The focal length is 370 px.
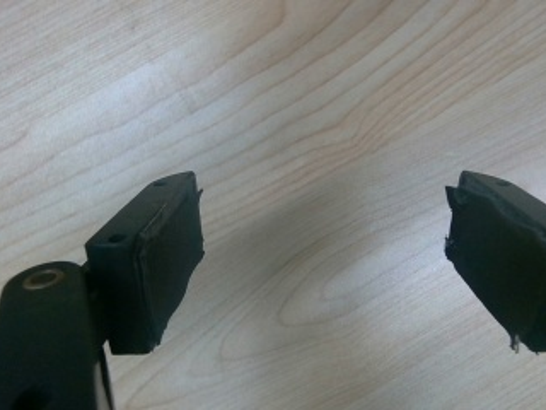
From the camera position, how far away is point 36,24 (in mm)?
177

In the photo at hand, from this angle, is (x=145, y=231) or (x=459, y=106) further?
(x=459, y=106)

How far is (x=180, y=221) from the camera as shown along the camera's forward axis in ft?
0.310

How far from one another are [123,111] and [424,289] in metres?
0.156

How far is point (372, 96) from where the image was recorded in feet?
0.539

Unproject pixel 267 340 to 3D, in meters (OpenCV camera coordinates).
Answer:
(-0.002, 0.059, 0.163)

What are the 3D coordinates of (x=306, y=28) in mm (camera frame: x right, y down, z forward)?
(15, -81, 168)

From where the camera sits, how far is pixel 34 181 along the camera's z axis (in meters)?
0.174

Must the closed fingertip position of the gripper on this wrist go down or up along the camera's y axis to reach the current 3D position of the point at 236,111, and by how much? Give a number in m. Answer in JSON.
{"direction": "up", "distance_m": 0.037}

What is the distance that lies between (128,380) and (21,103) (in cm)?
13.3

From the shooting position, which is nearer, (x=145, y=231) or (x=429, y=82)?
(x=145, y=231)

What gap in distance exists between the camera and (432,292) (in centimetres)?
15.8

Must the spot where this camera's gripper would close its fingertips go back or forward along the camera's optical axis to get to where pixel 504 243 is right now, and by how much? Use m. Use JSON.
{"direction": "back", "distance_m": 0.027}

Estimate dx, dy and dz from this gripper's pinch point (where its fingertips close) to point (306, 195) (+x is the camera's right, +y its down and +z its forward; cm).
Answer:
(0.2, 0.0, 5.7)

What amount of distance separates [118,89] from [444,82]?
0.148 meters

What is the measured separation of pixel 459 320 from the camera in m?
0.157

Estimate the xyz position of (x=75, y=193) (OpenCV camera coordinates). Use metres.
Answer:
(-0.087, -0.005, 0.172)

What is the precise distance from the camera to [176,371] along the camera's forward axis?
0.165 m

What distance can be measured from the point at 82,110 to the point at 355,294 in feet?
0.485

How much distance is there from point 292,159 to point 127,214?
93mm

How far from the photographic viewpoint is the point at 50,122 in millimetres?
175

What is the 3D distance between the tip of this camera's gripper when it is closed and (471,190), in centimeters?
4.1

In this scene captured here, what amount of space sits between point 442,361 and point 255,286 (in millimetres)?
89

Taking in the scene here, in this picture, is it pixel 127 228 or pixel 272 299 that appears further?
pixel 272 299

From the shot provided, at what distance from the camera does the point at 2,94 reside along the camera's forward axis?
17.7cm
